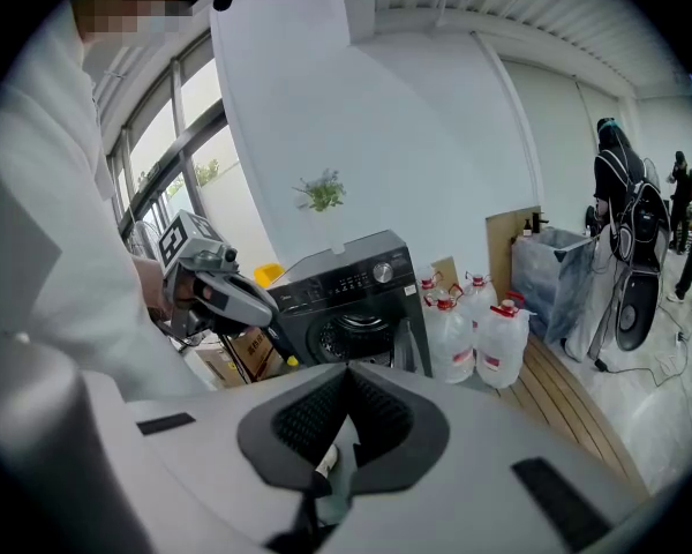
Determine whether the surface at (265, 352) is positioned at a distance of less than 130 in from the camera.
Yes

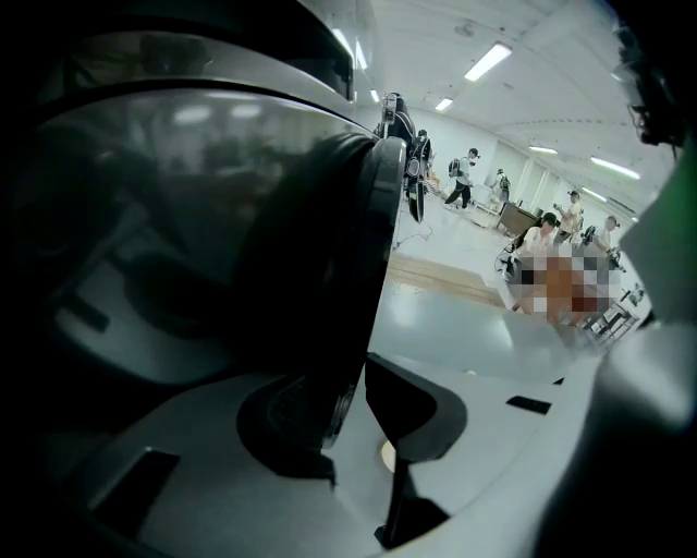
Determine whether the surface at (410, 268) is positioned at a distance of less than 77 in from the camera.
Yes

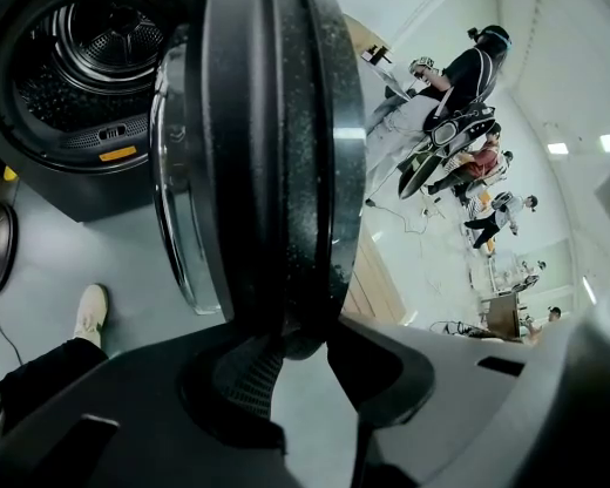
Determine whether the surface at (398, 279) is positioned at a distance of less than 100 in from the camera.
Yes

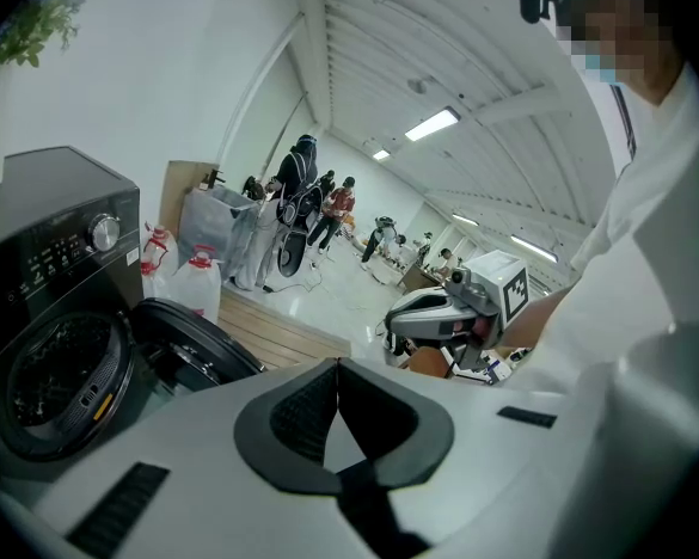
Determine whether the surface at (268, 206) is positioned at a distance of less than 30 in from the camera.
No

